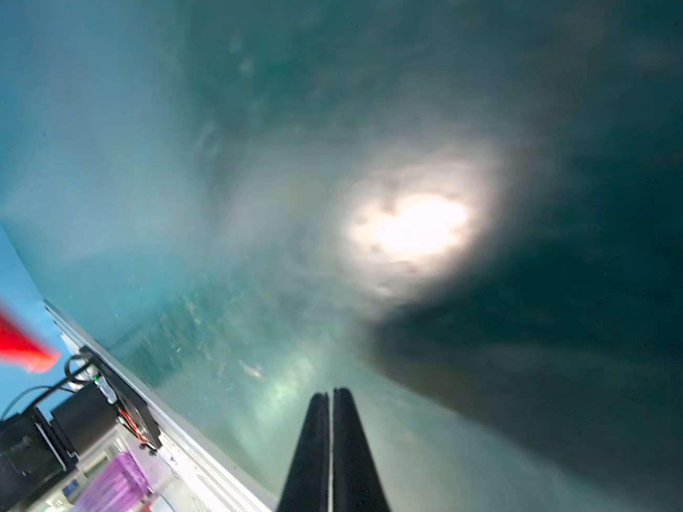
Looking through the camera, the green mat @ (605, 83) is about 5 cm away.
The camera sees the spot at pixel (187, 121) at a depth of 10 cm.
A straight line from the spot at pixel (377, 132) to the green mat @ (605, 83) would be 3 cm long.
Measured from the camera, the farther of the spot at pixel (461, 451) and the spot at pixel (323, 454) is the spot at pixel (461, 451).
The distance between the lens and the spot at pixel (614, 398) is 7 cm.
